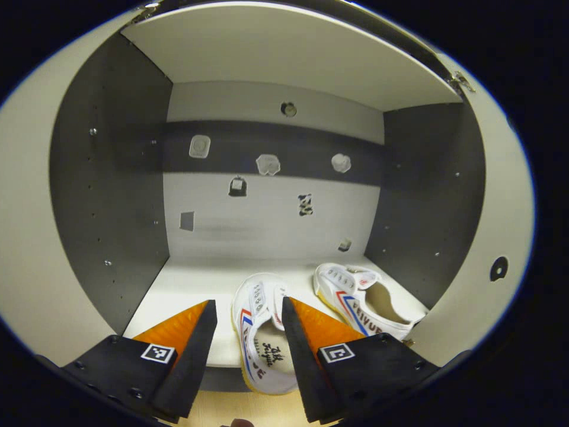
the spot at (272, 258) range from camera (inches)	16.5
the spot at (168, 87) distance from the spot at (182, 245) (inches)	14.7
point-to-point distance the spot at (248, 196)–the spot at (272, 258) (inches)	6.8
